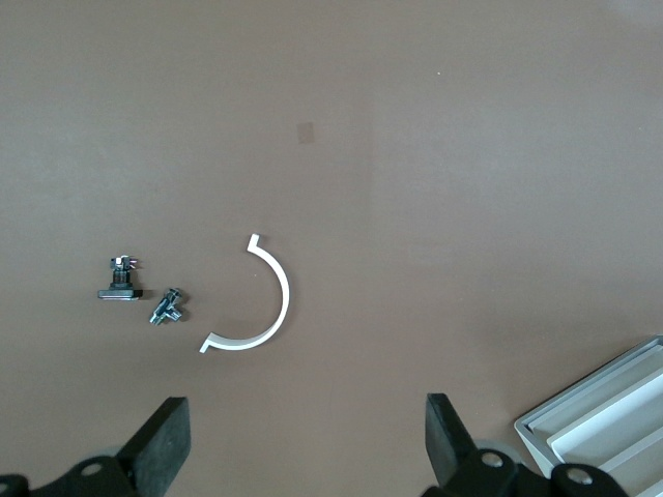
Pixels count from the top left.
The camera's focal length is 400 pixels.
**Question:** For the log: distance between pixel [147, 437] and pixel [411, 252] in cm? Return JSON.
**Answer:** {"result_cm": 52.6}

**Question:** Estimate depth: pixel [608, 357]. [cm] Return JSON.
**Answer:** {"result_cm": 63.9}

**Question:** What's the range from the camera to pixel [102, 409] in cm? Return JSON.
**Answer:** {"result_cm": 61.8}

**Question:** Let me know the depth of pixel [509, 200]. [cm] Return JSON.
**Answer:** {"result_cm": 61.2}

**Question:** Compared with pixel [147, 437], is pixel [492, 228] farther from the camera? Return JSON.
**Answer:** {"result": true}

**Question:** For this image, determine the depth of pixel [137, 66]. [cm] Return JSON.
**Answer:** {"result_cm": 57.3}

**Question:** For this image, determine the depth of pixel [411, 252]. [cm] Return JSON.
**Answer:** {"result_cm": 61.4}

